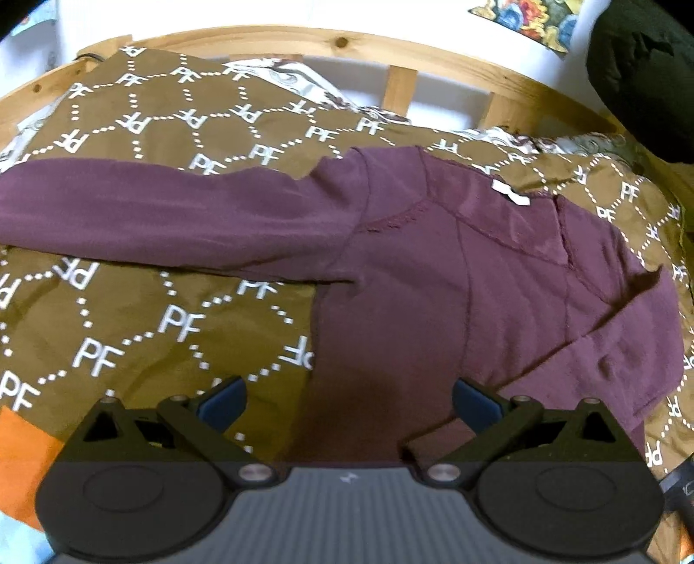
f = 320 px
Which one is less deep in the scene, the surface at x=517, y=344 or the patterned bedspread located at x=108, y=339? I'd say the patterned bedspread located at x=108, y=339.
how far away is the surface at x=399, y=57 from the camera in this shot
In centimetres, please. The camera is 40.4 cm from the surface at x=399, y=57.
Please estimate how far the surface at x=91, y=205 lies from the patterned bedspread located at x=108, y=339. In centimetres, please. Somewhere around 11.5 cm.
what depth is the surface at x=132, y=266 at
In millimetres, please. 213 mm from the camera.
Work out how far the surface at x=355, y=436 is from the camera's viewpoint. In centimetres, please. The camera is 18.4 cm from the surface at x=355, y=436.
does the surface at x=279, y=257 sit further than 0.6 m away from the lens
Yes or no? No
